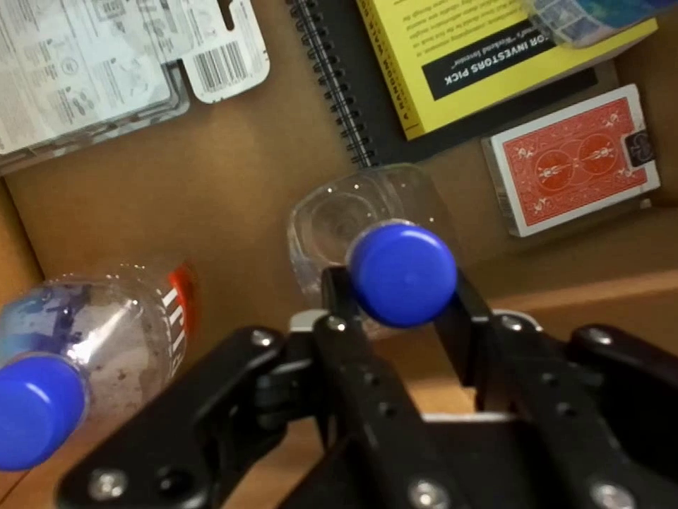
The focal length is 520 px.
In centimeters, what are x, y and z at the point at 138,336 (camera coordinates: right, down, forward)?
(-8.0, 3.3, 20.1)

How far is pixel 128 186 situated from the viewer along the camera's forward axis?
30.7 centimetres

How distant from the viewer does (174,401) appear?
0.317 ft

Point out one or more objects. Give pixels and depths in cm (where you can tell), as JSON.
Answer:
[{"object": "yellow book", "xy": [470, 66], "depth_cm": 28.8}, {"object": "spiral notebook", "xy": [358, 116], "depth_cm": 31.3}, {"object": "clear retail package", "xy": [60, 81]}, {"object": "clear water bottle", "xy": [404, 271]}, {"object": "red card pack", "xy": [575, 160], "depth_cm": 32.4}]

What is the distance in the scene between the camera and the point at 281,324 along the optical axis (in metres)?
0.331

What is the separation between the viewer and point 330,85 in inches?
12.20

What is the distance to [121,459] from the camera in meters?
0.081

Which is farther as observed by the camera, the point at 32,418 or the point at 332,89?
the point at 332,89

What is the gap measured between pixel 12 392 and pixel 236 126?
20.5 centimetres

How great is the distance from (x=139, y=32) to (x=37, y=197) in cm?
11.5

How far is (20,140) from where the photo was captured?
278 mm

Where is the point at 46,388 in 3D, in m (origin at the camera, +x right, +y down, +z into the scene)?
(-0.088, 0.040, 0.150)

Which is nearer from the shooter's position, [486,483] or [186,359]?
[486,483]

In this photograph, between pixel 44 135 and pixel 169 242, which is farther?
pixel 169 242

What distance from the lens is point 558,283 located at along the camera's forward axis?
10.42 inches

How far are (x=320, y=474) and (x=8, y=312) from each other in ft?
0.536

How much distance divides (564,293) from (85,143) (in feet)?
0.880

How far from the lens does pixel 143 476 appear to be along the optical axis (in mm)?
79
